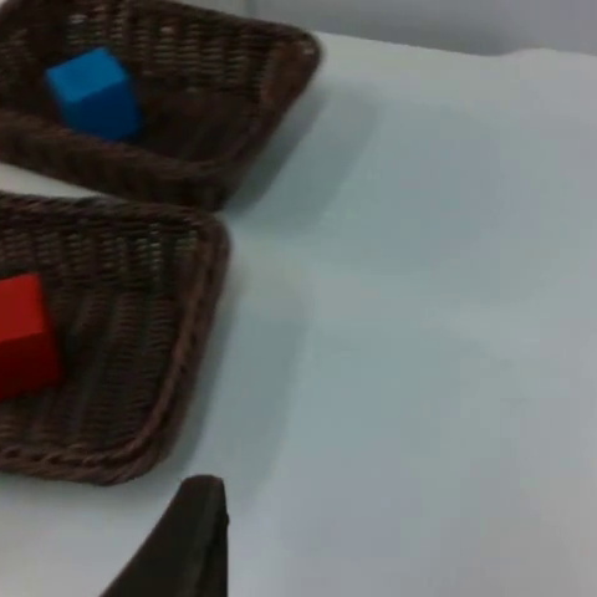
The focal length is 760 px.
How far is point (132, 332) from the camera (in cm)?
49.1
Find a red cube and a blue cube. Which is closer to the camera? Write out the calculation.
Red cube: at (4, 336), depth ~ 42.9 cm
Blue cube: at (93, 91), depth ~ 57.3 cm
Depths: 42.9 < 57.3
Closer: red cube
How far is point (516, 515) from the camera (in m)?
0.409
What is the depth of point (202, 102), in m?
0.646
